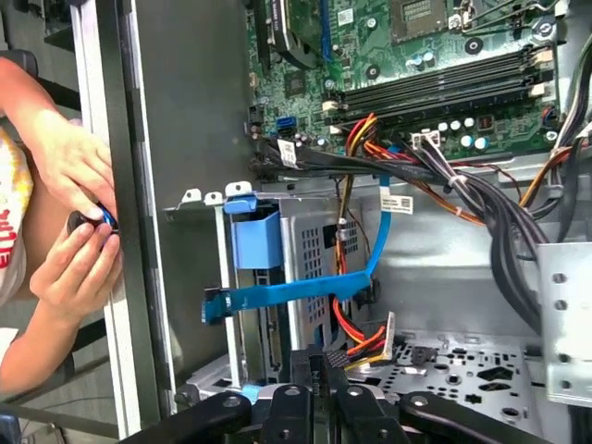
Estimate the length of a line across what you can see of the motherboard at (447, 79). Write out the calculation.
Physical span ≈ 24.4 cm
Edge pixels: (249, 79), (555, 79)
Apparent span = 555 - 249 = 306 px
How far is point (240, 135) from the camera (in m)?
0.334
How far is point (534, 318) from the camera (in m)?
0.165
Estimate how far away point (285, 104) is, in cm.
33.9
